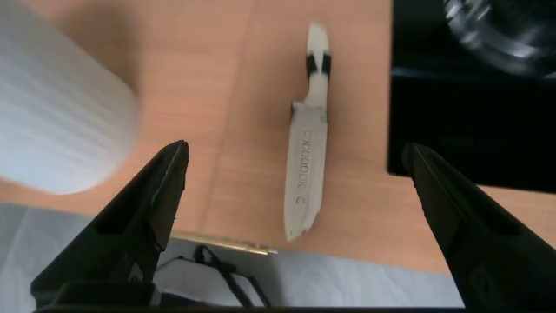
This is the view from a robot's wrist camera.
Prompt: Looking at the knife, how wide is it?
[1] 64 mm
[2] 44 mm
[3] 29 mm
[4] 95 mm
Response: [2]

Prompt: how far away is the knife from the camera in this shot
[1] 310 mm
[2] 174 mm
Response: [1]

